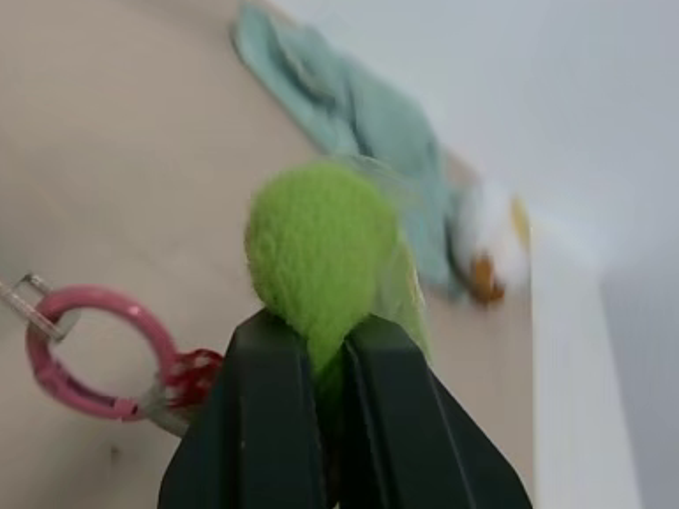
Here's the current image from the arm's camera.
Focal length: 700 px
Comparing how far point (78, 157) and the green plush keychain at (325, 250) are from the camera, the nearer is the green plush keychain at (325, 250).
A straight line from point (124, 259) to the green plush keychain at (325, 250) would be 8 inches long.
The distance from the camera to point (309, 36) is 23 inches.
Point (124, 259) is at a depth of 11 inches.
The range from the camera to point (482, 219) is 18 inches.
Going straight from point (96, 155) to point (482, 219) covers 10 inches.
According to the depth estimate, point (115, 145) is 13 inches from the camera.
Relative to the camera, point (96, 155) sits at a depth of 12 inches.
